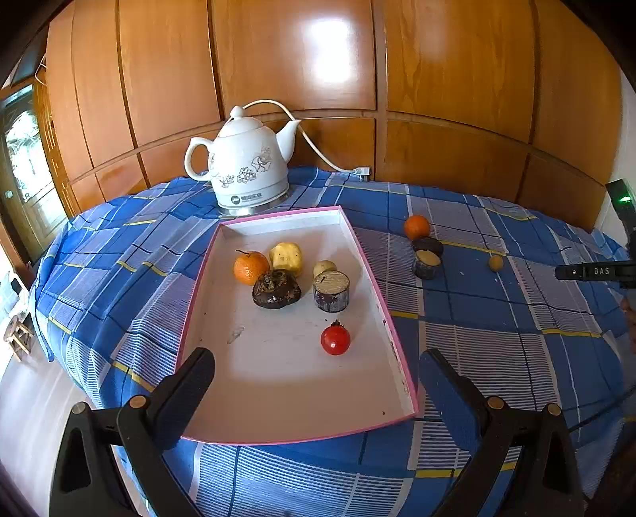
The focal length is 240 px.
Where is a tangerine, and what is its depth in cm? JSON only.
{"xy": [251, 267], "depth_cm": 26.5}
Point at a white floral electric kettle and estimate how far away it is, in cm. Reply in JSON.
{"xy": [249, 163], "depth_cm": 36.9}
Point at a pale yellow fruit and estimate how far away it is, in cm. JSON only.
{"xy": [286, 257], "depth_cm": 28.0}
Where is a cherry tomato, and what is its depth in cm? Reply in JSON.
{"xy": [335, 339], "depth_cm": 19.9}
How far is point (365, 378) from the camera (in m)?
0.193
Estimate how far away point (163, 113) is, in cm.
49.2
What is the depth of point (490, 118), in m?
0.351
